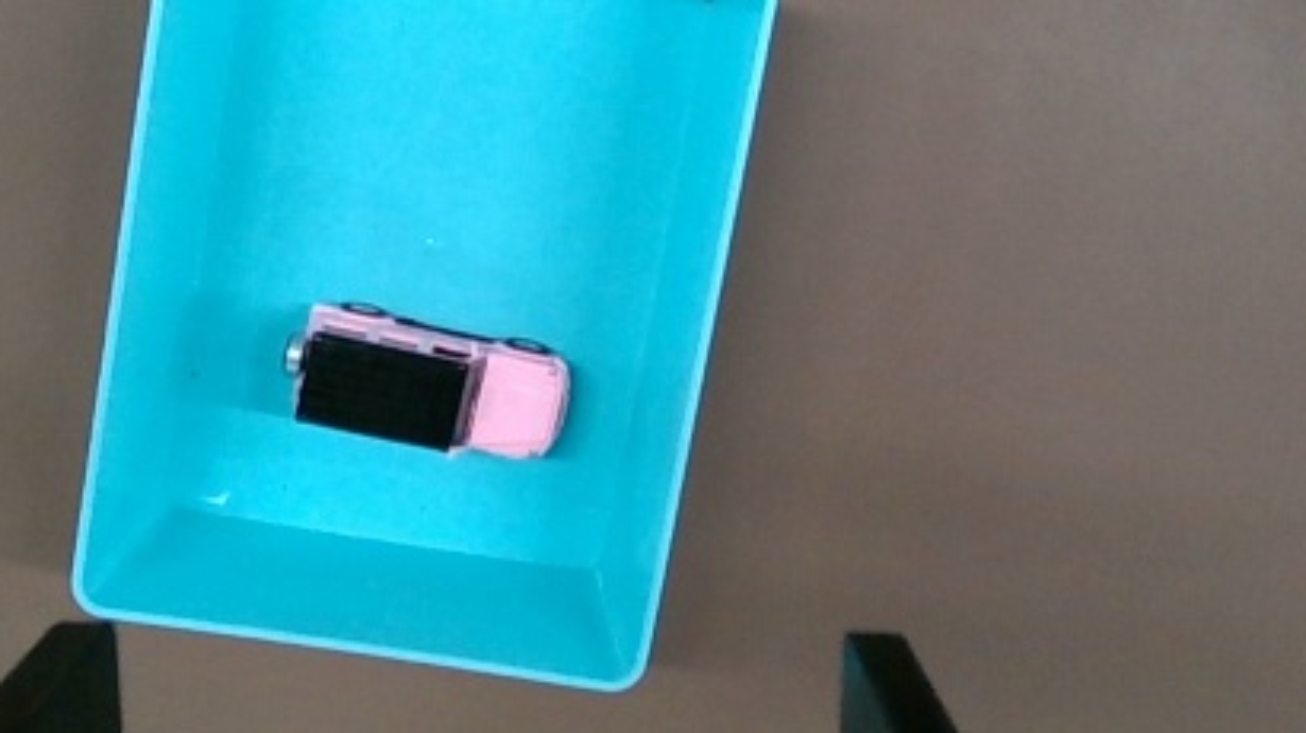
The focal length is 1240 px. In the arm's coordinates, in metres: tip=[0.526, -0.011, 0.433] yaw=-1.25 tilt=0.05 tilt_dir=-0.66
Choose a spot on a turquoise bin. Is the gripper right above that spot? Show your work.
Turquoise bin: at (447, 100)
Spot straight below the gripper: (504, 252)
Error right in the picture ≈ -0.026 m
Error up in the picture ≈ 0.074 m
Picture right, in the arm's axes = (cos(yaw), sin(yaw)) = (cos(-1.25), sin(-1.25)) = (0.315, -0.949)
Picture up, in the arm's axes = (-sin(yaw), cos(yaw)) = (0.949, 0.315)
Move = error right × picture right + error up × picture up = -0.026 × (0.315, -0.949) + 0.074 × (0.949, 0.315) = (0.062, 0.048) m
New position = tip + move = (0.526, -0.011) + (0.062, 0.048) = (0.588, 0.037) m
Length of the move = √(0.062² + 0.048²) = 0.078 m
Lined up (within 0.02 m)? 0.078 ≥ 0.02, so no
